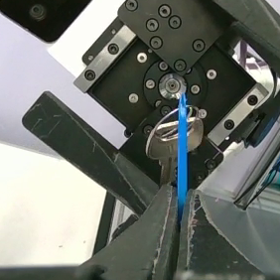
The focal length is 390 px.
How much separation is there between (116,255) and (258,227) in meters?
0.849

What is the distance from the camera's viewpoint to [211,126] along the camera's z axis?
0.768 ft

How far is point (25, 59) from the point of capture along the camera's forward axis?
0.786 m

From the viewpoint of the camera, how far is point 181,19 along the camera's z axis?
0.213 meters

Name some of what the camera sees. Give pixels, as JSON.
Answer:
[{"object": "keyring", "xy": [181, 176]}]

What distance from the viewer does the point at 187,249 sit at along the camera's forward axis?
3.37 inches

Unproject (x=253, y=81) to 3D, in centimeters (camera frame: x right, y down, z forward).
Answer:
(6.8, -3.5, 22.8)

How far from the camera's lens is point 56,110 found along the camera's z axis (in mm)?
211

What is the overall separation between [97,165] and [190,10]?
9.6cm

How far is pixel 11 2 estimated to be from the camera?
0.208 m

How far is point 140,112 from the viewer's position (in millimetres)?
236

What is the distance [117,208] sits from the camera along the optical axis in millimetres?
801

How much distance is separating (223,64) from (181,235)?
0.154 metres

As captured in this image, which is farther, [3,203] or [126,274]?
[3,203]

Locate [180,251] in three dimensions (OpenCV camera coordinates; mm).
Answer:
(9, 25, 86)

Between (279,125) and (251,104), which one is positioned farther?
(279,125)

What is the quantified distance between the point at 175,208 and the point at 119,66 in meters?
0.133

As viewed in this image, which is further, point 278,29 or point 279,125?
point 279,125
